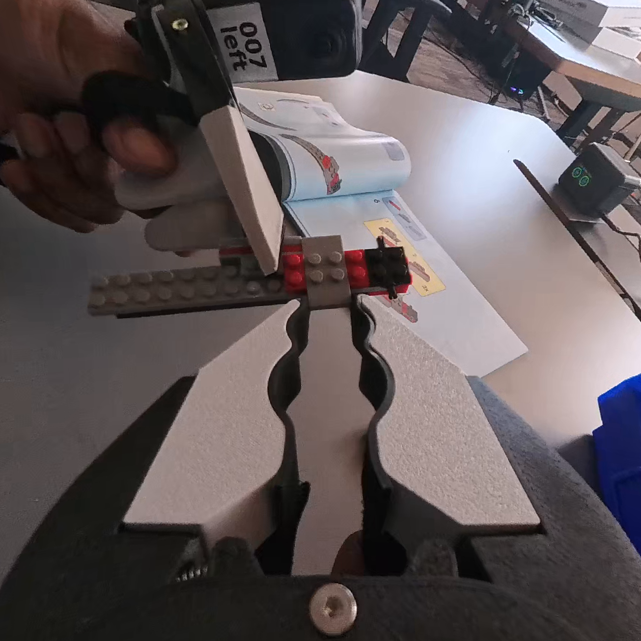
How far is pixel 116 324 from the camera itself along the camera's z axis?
0.727 ft

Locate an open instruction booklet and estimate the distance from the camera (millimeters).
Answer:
(373,182), 355 millimeters

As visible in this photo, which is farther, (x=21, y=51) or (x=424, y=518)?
(x=21, y=51)

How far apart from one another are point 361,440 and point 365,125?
0.37m

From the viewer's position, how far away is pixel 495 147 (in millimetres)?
542

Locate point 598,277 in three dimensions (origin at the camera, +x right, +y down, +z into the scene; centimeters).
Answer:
(30.5, -4.5, 42.3)

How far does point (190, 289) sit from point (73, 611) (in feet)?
0.37

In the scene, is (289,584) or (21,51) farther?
(21,51)

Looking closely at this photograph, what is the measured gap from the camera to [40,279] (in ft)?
0.74

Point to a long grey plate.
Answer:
[179, 289]

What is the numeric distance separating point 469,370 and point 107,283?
0.23 metres

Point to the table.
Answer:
[500, 152]

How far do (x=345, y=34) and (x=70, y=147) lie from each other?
0.15 m

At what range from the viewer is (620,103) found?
48.69 inches

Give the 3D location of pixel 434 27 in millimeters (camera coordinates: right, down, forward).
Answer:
(1132, -2826, 3943)

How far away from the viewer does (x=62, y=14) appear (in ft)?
0.56

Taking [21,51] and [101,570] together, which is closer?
[101,570]

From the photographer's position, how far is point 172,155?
0.536ft

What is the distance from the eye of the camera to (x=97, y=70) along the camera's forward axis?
17.0 centimetres

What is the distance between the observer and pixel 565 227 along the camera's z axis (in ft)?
1.60
